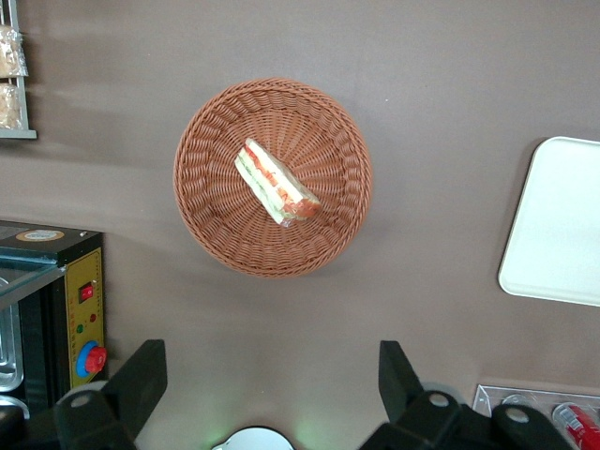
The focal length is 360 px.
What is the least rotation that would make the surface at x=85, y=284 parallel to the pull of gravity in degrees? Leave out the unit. 1
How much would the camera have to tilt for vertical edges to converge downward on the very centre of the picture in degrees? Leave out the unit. 14
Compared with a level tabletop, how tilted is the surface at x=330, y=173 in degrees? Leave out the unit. 3
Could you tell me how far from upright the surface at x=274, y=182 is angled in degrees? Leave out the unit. 49
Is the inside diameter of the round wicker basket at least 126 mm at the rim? yep
